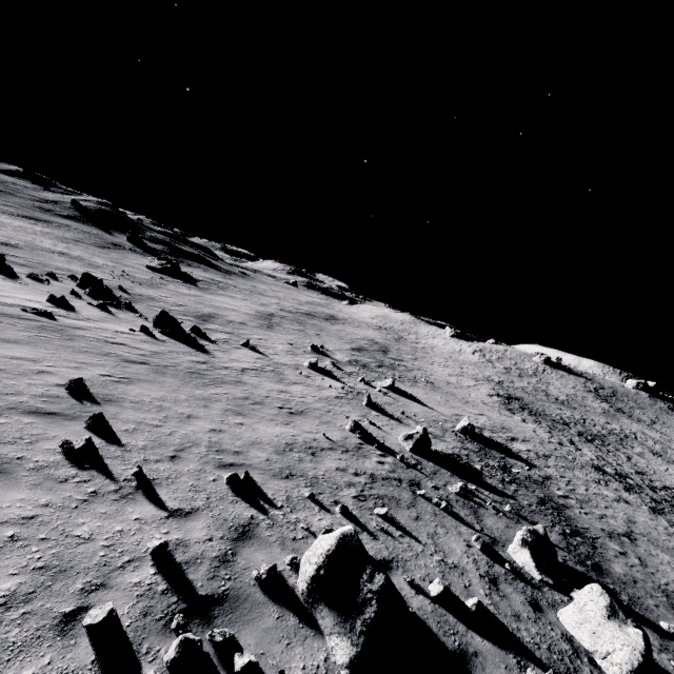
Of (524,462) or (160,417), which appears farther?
(524,462)

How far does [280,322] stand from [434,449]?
31557 millimetres

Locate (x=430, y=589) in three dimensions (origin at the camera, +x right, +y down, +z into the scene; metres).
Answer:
(1.88, 5.08, 6.79)

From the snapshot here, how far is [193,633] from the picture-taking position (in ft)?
13.3

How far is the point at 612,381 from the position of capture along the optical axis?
242 feet

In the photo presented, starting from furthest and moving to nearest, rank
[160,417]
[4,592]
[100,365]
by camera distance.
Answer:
[100,365] → [160,417] → [4,592]

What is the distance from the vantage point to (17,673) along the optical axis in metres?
3.05

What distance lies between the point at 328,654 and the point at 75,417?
715cm

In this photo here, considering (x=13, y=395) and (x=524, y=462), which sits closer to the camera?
(x=13, y=395)

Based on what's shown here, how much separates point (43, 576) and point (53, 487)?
1.85m

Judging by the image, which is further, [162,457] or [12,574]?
[162,457]

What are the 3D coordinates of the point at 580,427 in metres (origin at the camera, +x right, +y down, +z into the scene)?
(30.88, 11.41, 42.69)

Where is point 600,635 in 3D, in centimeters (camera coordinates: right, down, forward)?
(554, 627, 708)

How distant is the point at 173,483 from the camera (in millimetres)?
6746

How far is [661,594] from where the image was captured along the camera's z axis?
443 inches

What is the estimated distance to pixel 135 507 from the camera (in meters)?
5.70

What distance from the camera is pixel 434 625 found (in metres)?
5.96

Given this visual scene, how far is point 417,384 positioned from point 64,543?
32.0 meters

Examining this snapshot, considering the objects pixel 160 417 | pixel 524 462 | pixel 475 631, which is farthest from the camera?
pixel 524 462

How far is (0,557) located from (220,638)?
2784 millimetres

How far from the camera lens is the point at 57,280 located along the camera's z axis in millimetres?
26422

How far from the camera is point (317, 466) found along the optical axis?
1051cm

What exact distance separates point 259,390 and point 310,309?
2494 inches
